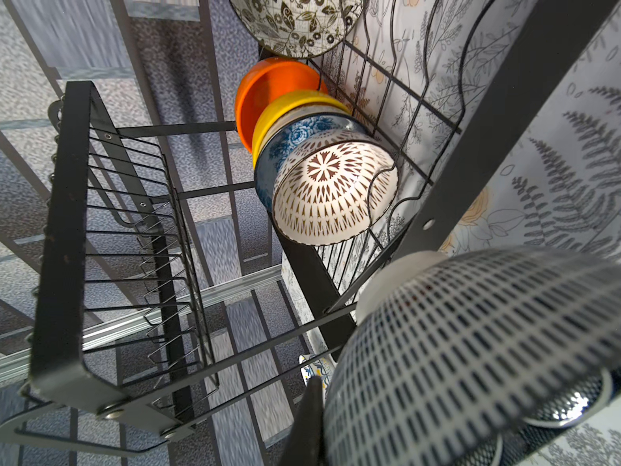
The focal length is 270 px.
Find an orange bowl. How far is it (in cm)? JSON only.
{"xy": [277, 76], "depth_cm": 27.1}
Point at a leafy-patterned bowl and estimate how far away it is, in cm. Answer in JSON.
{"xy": [298, 28], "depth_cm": 24.4}
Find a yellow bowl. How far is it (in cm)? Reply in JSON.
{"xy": [290, 101], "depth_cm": 23.0}
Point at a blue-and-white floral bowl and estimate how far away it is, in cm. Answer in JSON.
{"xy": [329, 119], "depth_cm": 21.3}
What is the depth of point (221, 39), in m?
0.374
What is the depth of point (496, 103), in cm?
10.1
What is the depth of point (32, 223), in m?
0.436
